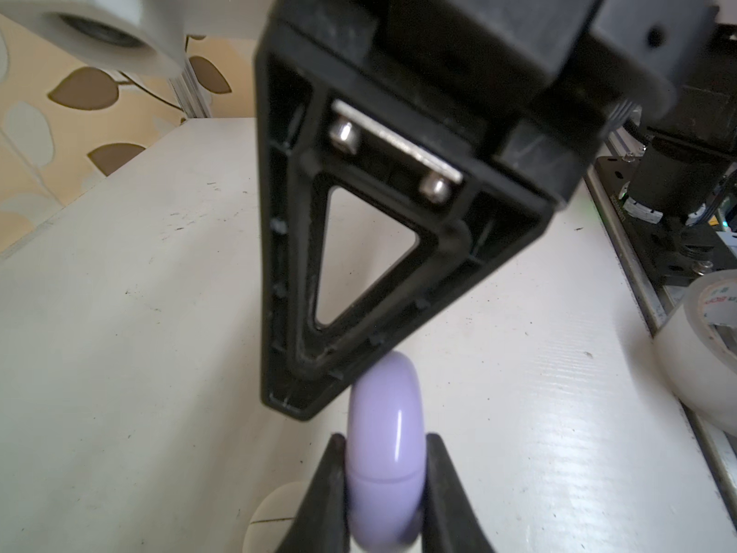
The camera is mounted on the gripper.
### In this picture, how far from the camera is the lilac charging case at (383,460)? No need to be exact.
7 cm.

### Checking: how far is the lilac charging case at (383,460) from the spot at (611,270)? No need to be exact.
30 cm.

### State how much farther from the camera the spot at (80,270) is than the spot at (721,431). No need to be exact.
19 cm.

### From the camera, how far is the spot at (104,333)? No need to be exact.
30 cm.

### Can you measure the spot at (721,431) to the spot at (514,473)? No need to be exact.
13 cm.

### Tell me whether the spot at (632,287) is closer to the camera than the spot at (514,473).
No.

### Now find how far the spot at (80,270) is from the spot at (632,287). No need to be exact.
57 cm.

